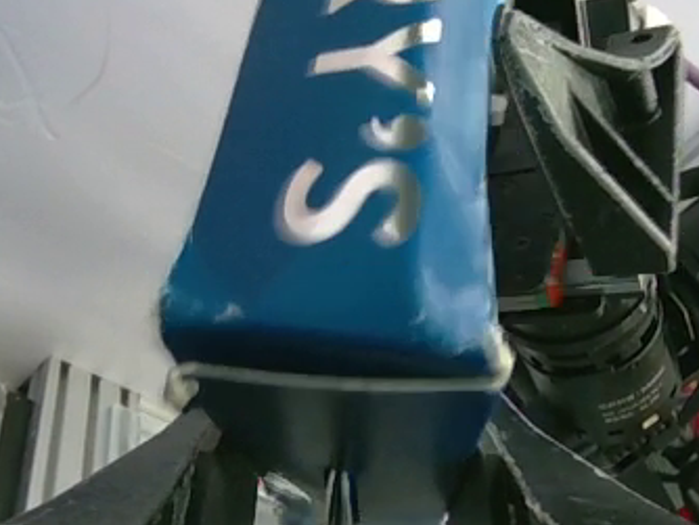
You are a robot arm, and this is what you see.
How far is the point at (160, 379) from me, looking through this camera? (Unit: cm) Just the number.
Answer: 73.8
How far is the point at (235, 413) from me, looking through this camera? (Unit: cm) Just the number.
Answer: 9.0
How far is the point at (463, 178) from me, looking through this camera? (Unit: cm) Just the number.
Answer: 8.4
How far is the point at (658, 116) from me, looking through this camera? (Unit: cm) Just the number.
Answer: 24.1
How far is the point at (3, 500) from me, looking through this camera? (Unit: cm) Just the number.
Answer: 57.5
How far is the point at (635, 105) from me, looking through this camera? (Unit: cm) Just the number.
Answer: 23.6
